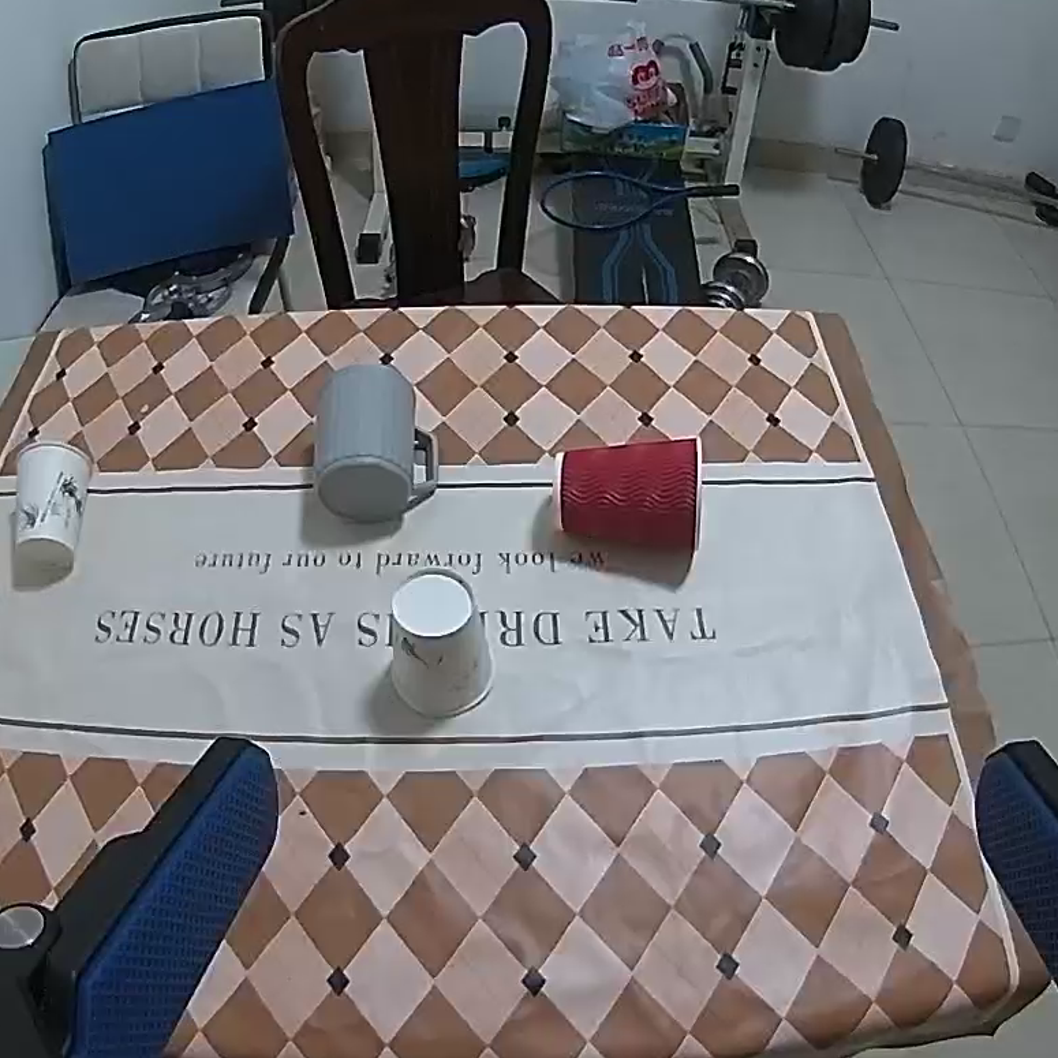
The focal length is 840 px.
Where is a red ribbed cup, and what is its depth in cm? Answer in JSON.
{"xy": [627, 493], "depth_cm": 61.9}
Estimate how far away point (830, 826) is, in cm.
53.2
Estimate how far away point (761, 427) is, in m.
0.769
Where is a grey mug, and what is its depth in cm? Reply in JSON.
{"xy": [367, 441], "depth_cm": 61.4}
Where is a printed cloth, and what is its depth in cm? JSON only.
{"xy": [767, 655], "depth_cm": 61.5}
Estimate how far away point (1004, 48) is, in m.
2.309
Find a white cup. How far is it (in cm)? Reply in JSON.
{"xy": [438, 645], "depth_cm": 50.5}
